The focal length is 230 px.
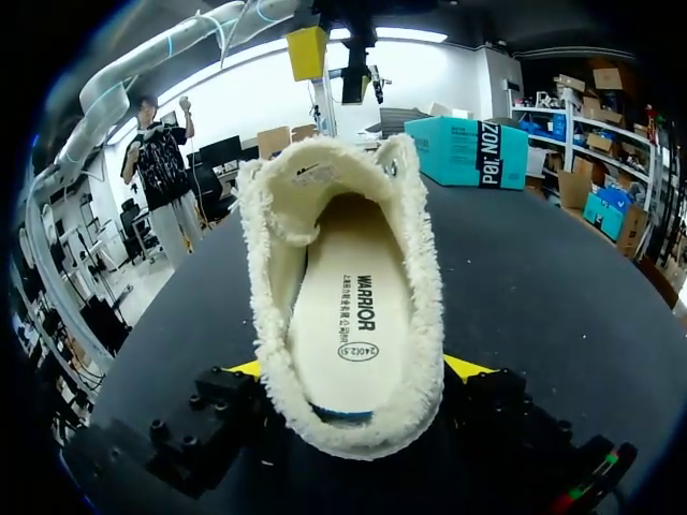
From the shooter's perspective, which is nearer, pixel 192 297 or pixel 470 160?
pixel 192 297

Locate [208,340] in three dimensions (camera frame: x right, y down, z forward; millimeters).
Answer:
(-113, 50, 138)

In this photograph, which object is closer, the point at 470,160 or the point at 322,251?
the point at 322,251

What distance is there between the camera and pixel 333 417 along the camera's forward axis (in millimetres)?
66

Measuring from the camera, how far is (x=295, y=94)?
2.19m

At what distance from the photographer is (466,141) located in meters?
0.34

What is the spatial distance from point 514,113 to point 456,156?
347.0 cm

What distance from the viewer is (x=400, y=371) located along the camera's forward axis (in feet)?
0.25

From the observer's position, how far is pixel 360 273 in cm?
13.4

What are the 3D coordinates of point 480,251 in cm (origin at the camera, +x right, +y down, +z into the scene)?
(12.0, -2.3, 20.0)

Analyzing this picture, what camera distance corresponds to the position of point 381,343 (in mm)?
92

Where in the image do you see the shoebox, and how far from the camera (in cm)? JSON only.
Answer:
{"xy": [469, 150], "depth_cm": 35.4}

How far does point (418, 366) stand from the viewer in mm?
67

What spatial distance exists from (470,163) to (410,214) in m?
0.40

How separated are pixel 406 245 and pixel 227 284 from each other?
0.18 meters

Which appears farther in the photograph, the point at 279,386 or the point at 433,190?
the point at 433,190

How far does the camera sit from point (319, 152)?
92 mm

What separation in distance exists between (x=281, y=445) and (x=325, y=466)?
0.02m
